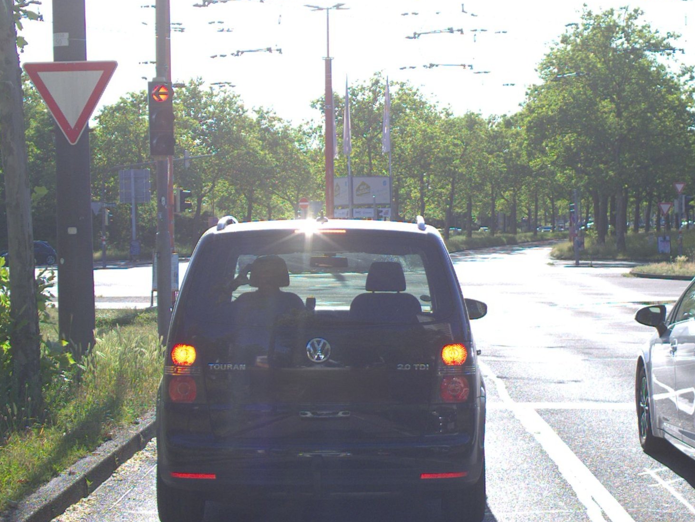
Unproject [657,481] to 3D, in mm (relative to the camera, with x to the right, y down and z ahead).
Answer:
(1965, 1386, 10335)

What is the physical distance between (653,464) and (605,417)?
3.02 metres

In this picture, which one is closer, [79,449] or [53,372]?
[79,449]

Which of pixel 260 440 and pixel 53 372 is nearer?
pixel 260 440

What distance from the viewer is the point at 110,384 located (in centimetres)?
1382

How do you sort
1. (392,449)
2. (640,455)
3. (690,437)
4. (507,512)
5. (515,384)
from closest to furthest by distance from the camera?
1. (392,449)
2. (507,512)
3. (690,437)
4. (640,455)
5. (515,384)

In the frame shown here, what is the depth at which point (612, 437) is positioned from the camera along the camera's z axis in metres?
12.7

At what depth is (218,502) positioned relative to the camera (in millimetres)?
8371

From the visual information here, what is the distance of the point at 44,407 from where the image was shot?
12287 mm

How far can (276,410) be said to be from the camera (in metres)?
7.97

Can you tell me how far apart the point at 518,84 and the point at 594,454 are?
97.5 ft

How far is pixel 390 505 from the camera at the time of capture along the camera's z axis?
8.25 meters

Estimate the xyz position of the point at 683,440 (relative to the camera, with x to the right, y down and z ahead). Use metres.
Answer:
(2.22, 1.17, 10.75)

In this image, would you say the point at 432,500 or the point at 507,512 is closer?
the point at 432,500

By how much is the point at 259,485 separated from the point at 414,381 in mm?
903

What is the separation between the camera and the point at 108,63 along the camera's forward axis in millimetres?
14539

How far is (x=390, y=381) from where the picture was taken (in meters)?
8.09

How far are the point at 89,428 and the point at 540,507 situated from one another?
375 cm

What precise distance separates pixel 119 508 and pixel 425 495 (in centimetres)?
220

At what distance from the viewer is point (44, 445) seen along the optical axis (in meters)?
10.6

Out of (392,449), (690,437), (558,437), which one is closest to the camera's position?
(392,449)

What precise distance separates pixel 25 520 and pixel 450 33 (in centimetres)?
2311

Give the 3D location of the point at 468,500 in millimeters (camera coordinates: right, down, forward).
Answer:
(612, 1204, 8287)
